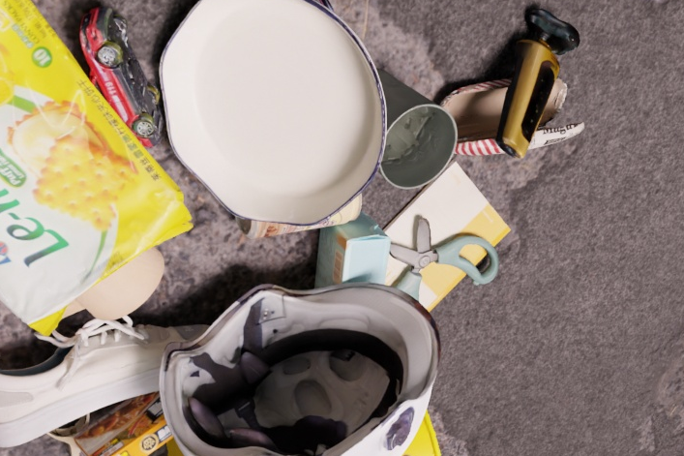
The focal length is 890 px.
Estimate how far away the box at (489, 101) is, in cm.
93.3
